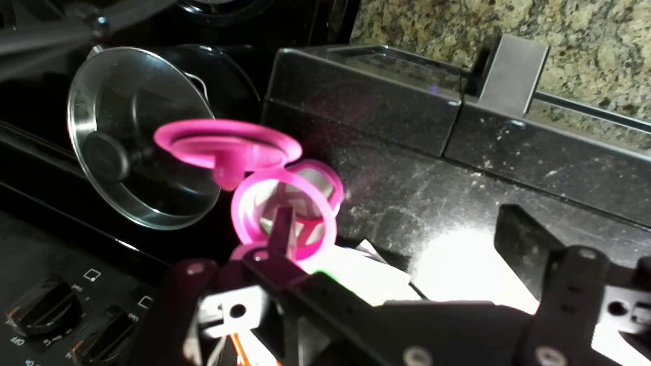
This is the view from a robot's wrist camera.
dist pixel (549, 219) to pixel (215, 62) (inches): 14.6
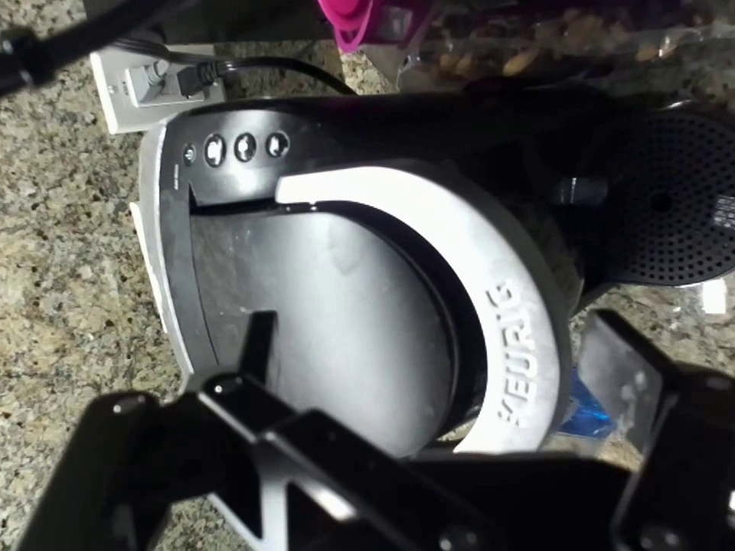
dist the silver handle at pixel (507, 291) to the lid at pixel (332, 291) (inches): 2.6
